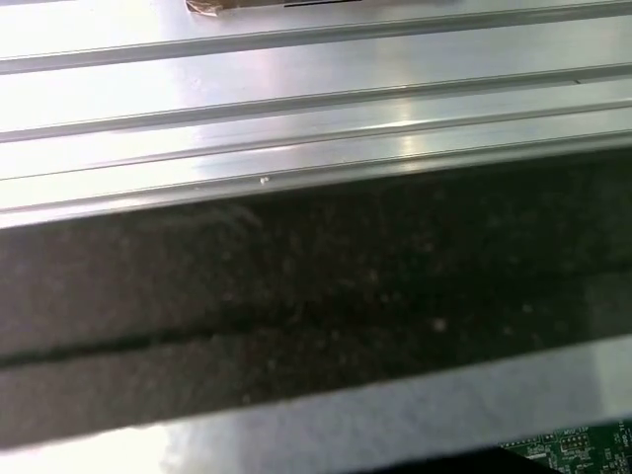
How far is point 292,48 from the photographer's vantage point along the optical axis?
210mm

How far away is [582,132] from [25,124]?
0.980 ft

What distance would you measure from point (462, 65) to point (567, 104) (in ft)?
0.207

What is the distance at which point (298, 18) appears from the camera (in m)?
0.212

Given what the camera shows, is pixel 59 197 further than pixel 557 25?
No

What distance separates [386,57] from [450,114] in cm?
4.7

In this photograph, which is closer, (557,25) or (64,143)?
(64,143)

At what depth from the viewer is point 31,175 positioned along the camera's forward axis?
7.74 inches

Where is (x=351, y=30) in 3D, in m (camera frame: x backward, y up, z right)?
(-0.213, 0.117, 0.020)

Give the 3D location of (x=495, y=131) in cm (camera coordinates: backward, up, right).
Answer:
(-21.3, 6.1, 9.9)

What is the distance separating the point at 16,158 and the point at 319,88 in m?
0.160

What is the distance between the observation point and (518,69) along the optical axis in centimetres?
21.6

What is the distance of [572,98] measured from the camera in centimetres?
21.7

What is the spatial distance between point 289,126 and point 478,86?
4.19 inches

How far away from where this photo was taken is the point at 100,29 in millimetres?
208

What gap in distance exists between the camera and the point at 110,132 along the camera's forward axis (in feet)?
0.660

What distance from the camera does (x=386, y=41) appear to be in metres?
0.214

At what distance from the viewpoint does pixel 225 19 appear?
0.210 m

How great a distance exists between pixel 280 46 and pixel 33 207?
0.501 ft

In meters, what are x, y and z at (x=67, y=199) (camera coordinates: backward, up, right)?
(-0.196, 0.022, -0.125)
